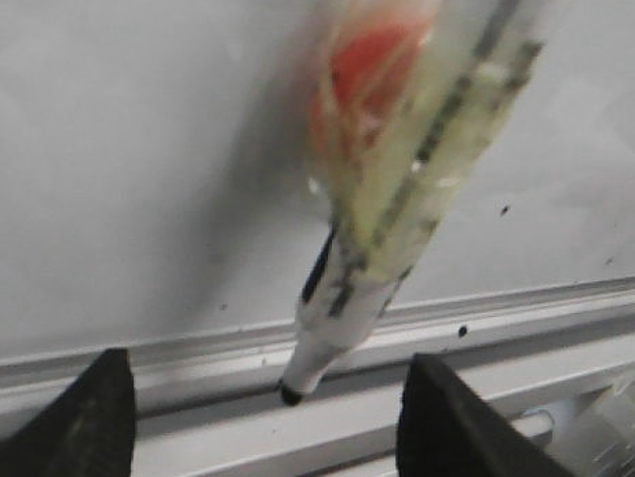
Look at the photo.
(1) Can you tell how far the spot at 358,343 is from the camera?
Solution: 4.8 inches.
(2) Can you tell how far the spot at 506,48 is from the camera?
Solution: 3.4 inches.
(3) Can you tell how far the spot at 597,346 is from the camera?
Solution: 11.2 inches.
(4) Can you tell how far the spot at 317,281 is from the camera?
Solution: 4.5 inches.
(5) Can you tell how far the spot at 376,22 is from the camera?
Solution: 4.1 inches.
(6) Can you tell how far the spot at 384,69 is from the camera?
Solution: 3.9 inches.
